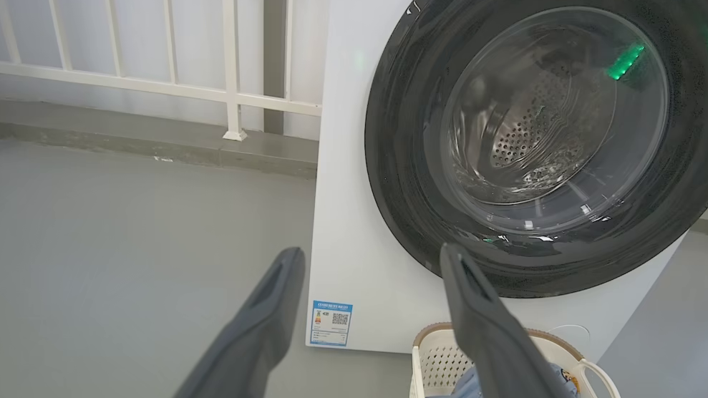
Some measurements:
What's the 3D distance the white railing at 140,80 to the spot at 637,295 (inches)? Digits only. 54.6
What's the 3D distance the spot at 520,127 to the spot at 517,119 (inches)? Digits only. 0.5
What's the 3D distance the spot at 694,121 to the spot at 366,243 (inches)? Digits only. 16.9
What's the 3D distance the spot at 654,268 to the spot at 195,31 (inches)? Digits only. 49.3
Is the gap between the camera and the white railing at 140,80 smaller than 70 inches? yes
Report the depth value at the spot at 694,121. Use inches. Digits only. 14.7
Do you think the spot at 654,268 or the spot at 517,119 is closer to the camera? spot at 517,119
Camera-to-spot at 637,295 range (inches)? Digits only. 21.7
